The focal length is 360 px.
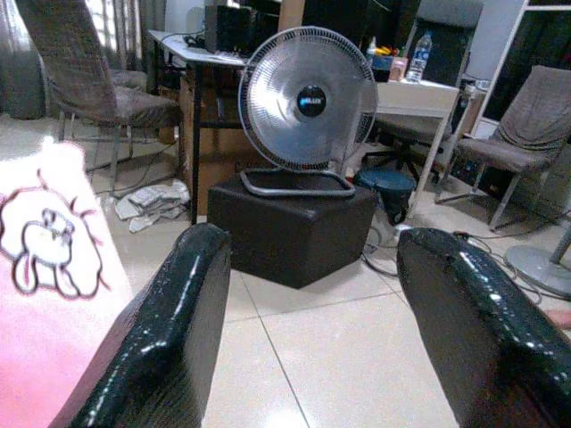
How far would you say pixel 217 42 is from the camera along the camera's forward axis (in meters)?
1.312

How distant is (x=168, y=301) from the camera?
64 millimetres

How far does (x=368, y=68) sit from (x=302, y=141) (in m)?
0.305

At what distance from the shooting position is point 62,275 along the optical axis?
0.211 metres

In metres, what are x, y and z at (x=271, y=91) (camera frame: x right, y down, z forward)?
(-0.038, -0.362, 1.099)

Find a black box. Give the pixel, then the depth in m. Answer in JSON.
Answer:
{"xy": [294, 223], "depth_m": 1.103}

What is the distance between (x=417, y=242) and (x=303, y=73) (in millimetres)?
1101

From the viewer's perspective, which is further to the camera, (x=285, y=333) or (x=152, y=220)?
(x=152, y=220)

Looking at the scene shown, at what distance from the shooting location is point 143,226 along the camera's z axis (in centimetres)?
140.9

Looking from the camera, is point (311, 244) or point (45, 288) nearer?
point (45, 288)

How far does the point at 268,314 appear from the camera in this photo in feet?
3.595

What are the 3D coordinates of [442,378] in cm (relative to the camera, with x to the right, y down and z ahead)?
(3.6, 3.8, 8.2)

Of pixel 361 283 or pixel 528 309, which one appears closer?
pixel 528 309

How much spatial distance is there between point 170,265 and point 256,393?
919 mm

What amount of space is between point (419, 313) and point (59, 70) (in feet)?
5.569

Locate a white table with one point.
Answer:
(420, 94)

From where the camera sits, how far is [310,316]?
1.112 metres

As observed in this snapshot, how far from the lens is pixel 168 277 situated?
7.0 cm

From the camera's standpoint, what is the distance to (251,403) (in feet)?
2.820

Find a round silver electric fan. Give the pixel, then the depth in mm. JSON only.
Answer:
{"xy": [305, 102], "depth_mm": 1104}
